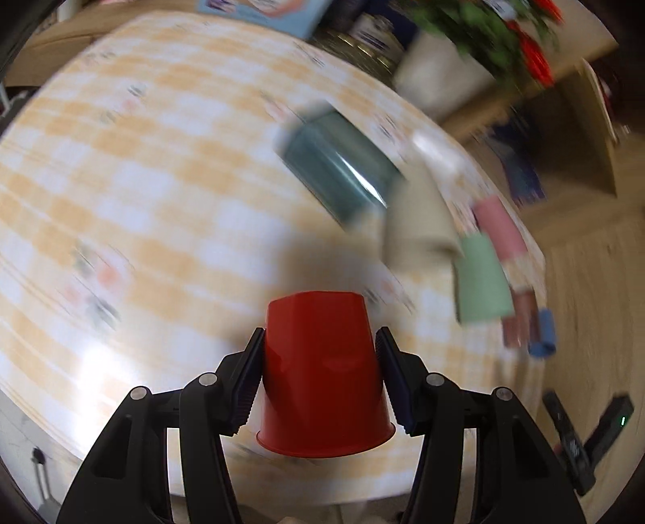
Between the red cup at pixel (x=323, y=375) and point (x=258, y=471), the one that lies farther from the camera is point (x=258, y=471).
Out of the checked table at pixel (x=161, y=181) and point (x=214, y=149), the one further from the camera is point (x=214, y=149).
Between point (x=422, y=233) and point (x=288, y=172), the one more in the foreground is point (x=422, y=233).
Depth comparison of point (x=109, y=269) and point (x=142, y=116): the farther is point (x=142, y=116).
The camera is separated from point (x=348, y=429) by 7.4 cm.
